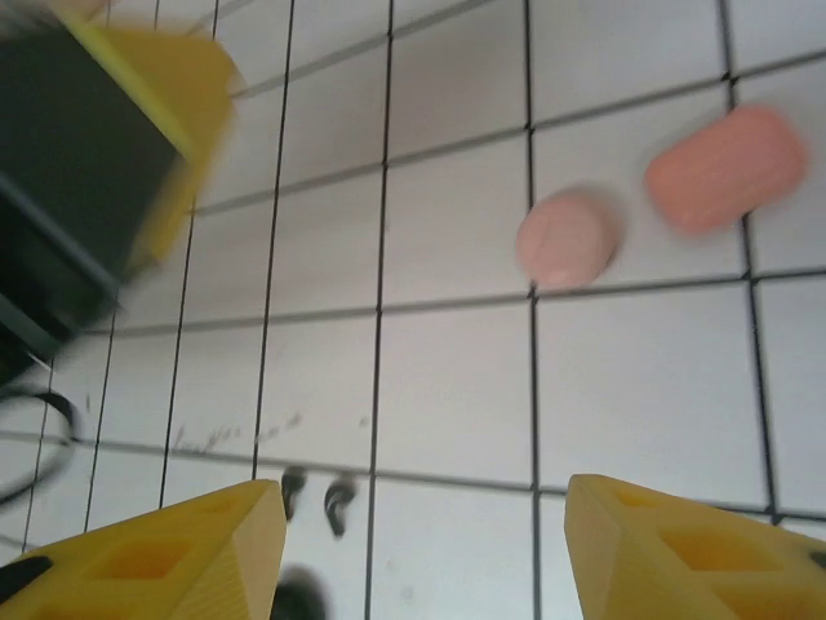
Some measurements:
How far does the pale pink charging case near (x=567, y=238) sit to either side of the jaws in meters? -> Should be 0.074 meters to the right.
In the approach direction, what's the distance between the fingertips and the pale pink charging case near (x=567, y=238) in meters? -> About 0.175 meters.
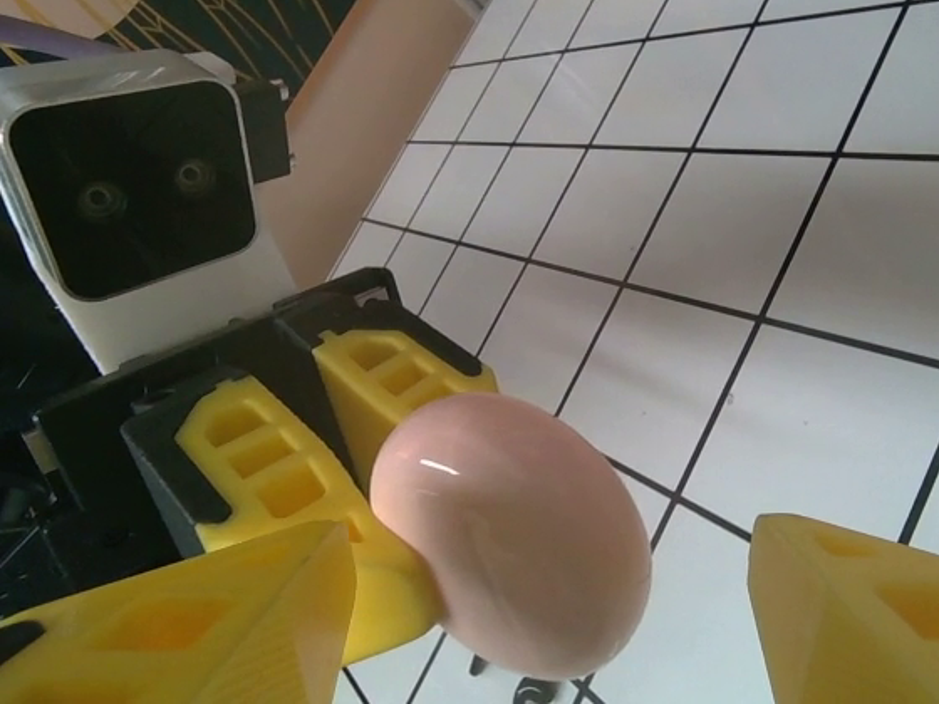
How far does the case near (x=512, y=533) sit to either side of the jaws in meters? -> Should be 0.006 meters to the left.
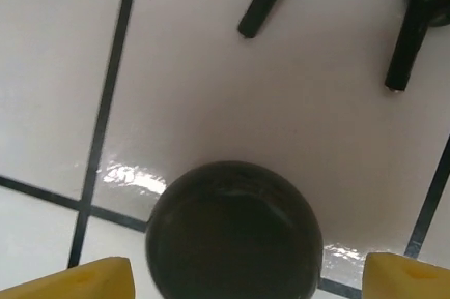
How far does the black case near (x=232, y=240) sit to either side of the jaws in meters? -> Should be 0.004 meters to the left.
